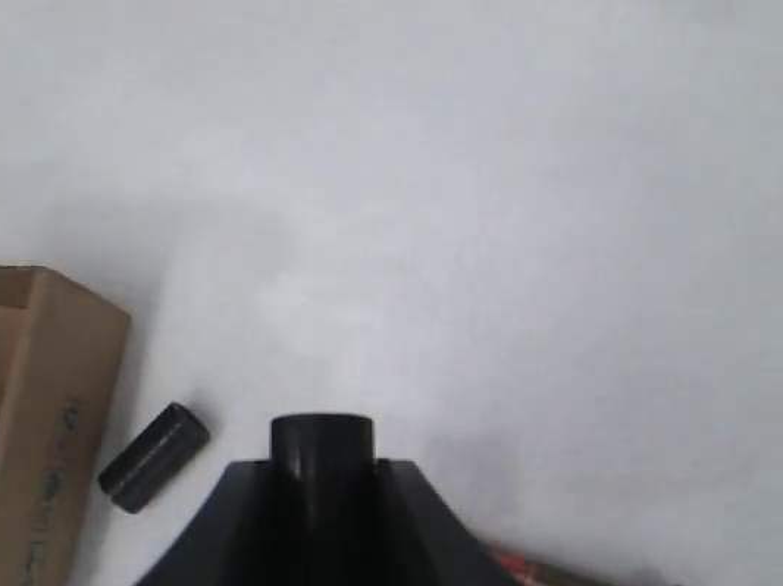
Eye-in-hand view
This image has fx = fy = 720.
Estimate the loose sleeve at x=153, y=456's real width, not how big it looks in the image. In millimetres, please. ~18 mm
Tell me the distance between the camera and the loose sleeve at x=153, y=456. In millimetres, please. ~229 mm
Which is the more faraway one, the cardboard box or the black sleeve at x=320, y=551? the cardboard box
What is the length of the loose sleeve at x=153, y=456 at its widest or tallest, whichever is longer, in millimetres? ~37 mm
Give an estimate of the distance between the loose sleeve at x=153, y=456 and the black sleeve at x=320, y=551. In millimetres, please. ~134 mm
